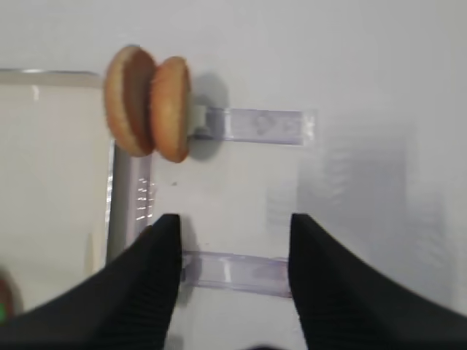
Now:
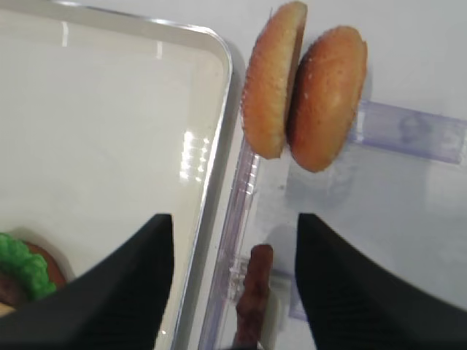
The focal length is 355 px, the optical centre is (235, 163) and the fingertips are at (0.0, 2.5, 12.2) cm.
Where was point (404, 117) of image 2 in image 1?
[256, 116]
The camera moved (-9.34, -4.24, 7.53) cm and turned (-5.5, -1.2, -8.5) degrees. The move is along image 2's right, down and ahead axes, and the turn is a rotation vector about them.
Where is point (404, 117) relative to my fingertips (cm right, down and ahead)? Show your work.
Match in image 1: (256, 116)
Lens distortion: small
Corrected for the turn = (256, 116) rotated by (5.5, 1.2, 8.5) degrees = (273, 85)
Parallax in x = 273 - 404 = -131 px
Pixels from centre = 273 - 235 = 38 px
Depth = (focal length * move right - pixels from centre * move ahead) / parallax = (355 * (-9.34) - 38 * 7.53) / (-131) = (-3315.7 - 286.14) / (-131) = -3601.84 / (-131) = 27.5 cm
Right of the camera ~ 13.0 cm
Down from the camera ~ -3.5 cm
From the fingertips = (right, down, depth) - fingertips = (13.0, -3.5, 27.5) - (0.0, 2.5, 12.2) = (13.0, -6.0, 15.3) cm
If I closed now, would that point be between the fingertips? no
